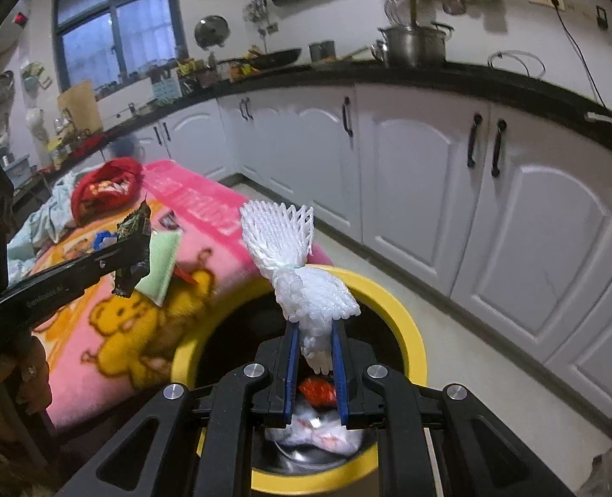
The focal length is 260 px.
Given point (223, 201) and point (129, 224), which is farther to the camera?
point (223, 201)

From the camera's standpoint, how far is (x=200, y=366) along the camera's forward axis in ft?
0.896

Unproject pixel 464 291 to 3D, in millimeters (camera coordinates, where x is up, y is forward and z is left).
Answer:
(-124, 659, -463)

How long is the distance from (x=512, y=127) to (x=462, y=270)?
422 mm

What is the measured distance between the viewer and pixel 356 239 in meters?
1.018

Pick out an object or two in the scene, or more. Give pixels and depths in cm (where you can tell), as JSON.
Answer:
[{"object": "yellow-rimmed bin", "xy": [402, 313], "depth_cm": 26.4}, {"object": "white foam net", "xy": [293, 258]}]

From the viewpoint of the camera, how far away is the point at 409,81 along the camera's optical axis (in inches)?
18.76

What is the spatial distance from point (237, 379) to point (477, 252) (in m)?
0.676

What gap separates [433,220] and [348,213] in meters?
0.383

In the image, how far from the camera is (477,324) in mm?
704

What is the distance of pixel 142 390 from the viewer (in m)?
0.224

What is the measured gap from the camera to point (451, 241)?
63.0cm

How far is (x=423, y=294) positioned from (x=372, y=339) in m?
0.630

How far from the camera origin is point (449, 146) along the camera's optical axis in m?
0.499

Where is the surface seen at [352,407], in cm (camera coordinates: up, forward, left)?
(-4.5, 6.3, -1.3)

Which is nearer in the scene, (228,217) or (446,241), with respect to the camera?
(228,217)

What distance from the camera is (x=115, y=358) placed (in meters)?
0.215

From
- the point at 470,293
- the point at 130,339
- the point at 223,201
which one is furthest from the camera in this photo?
the point at 470,293
